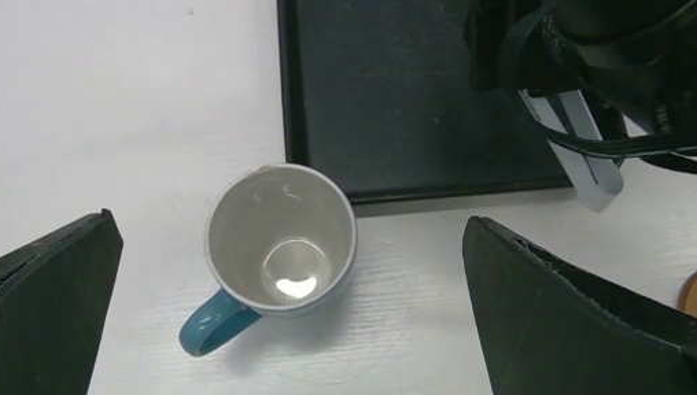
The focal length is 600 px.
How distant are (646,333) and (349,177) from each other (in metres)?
0.362

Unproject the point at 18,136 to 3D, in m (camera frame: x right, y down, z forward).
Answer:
(-0.262, -0.048, 0.453)

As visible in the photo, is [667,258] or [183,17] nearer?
[667,258]

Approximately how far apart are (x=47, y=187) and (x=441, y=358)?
31.3 cm

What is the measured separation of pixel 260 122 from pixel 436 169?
0.138m

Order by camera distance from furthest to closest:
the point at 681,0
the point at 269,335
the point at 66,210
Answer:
the point at 66,210 > the point at 269,335 > the point at 681,0

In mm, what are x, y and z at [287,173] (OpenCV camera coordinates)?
(-35, -14, 331)

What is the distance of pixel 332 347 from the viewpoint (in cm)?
40.1

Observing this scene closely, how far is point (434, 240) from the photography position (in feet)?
1.391

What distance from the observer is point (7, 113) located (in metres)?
0.459

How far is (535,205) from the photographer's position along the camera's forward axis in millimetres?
432

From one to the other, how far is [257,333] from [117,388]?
9.9 centimetres

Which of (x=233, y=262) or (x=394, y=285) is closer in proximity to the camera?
(x=233, y=262)

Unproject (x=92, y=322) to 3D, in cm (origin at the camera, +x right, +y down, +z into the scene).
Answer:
(-5.6, 2.8, 12.9)

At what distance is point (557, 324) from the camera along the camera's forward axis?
3.82 inches

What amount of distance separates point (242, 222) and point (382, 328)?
0.122 meters

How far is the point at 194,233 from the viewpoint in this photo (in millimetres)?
426

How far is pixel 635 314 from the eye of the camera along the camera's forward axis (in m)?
0.089

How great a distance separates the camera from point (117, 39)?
479mm

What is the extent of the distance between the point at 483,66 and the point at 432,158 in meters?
0.114

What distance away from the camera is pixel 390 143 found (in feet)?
1.467

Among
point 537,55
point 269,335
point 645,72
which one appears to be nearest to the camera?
point 645,72

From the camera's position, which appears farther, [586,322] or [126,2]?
[126,2]
